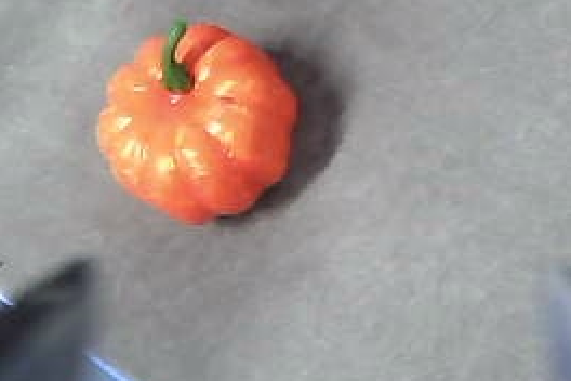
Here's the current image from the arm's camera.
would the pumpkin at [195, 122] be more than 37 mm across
yes

